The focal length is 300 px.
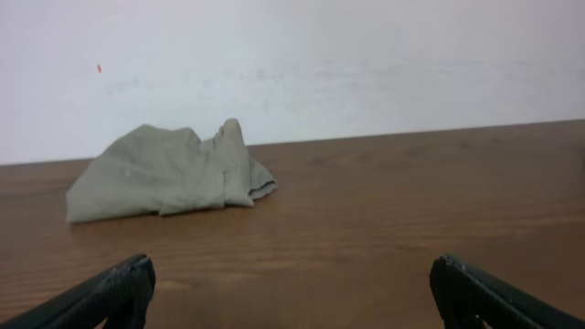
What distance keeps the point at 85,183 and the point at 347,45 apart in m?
0.498

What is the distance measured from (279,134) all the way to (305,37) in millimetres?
198

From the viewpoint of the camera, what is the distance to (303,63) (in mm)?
576

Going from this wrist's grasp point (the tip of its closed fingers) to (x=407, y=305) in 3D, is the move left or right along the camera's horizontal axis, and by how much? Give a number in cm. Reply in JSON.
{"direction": "right", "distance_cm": 11.2}

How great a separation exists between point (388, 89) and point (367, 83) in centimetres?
4.9

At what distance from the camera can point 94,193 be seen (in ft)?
1.279

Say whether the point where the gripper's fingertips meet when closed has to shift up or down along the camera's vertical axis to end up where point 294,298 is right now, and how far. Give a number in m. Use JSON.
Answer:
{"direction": "down", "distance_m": 0.100}

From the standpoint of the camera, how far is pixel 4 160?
1.779 ft

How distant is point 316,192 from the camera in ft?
1.550

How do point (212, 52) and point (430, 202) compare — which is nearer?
point (430, 202)

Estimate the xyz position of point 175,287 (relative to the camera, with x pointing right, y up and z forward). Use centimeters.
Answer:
(-12.5, -12.7, 30.9)

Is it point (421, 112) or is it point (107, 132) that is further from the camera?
point (421, 112)

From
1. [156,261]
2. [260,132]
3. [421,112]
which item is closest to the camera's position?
[156,261]

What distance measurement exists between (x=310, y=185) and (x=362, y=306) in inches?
8.97

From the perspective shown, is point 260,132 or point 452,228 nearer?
point 452,228

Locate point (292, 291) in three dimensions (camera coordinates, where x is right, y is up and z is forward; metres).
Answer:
(-0.003, -0.130, 0.307)

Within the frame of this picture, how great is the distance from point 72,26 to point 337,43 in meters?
0.454

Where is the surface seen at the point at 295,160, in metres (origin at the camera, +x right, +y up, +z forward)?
(0.001, 0.010, 0.569)

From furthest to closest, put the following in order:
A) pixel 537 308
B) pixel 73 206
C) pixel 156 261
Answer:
1. pixel 73 206
2. pixel 156 261
3. pixel 537 308

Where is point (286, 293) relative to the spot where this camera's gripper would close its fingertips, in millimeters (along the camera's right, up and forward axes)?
(-8, -98, 208)

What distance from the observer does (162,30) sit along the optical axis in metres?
0.504

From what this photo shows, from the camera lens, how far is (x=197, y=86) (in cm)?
55.5

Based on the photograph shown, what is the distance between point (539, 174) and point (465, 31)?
31.9 centimetres

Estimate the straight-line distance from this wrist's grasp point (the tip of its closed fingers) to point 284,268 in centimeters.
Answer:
25.3

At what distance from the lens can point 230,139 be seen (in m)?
0.477

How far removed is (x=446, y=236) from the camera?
384 mm

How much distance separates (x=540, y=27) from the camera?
0.646 metres
